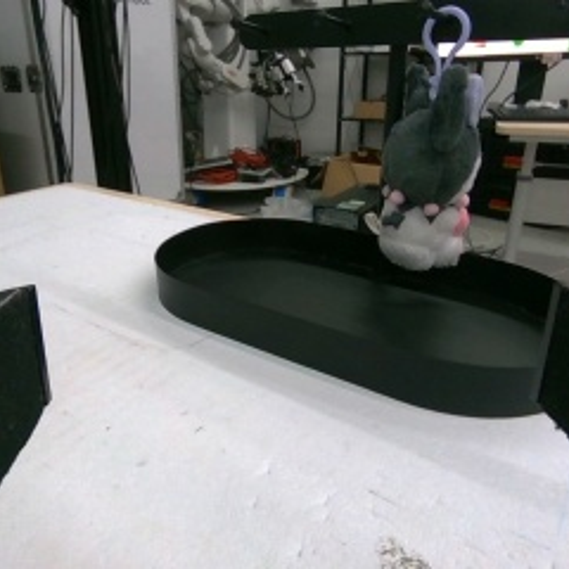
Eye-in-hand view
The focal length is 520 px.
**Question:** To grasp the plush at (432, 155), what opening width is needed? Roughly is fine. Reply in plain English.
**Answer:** A gripper closing on the plush at (432, 155) needs an opening of about 6 cm.

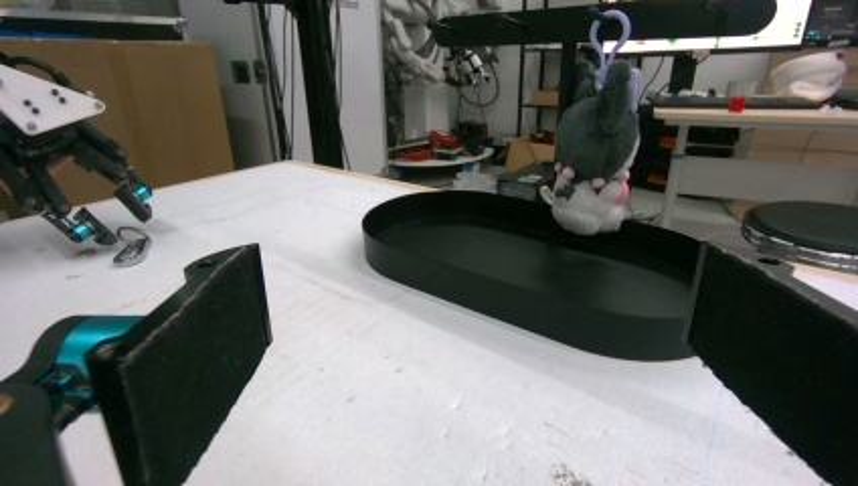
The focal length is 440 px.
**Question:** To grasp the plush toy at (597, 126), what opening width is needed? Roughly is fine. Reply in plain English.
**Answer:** A gripper closing on the plush toy at (597, 126) needs an opening of about 6 cm.

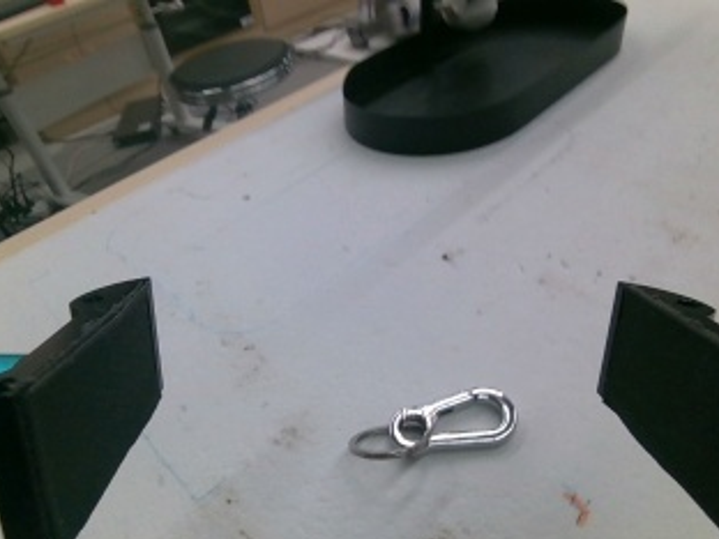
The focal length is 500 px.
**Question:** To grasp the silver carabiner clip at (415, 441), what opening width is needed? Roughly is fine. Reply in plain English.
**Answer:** A gripper closing on the silver carabiner clip at (415, 441) needs an opening of about 2 cm.

